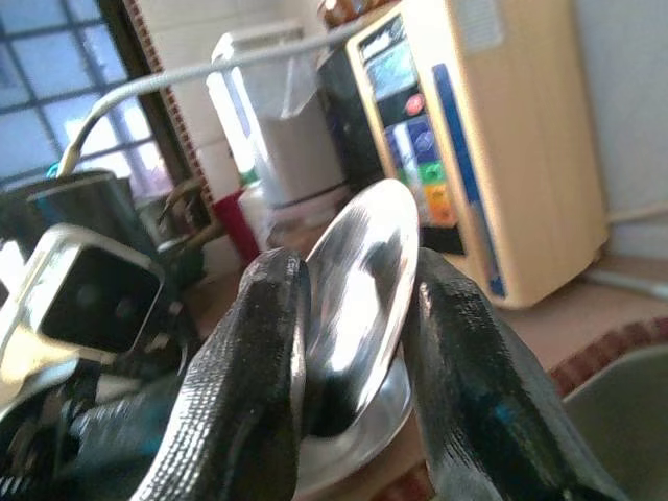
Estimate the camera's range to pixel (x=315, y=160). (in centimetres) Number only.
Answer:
54.3
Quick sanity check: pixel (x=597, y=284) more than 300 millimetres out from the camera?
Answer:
yes
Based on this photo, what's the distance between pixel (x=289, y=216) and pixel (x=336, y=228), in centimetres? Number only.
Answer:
39.5
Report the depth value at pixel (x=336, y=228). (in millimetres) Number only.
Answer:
135
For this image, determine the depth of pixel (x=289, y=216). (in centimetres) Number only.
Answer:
52.5
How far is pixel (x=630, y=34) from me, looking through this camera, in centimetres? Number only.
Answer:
35.7
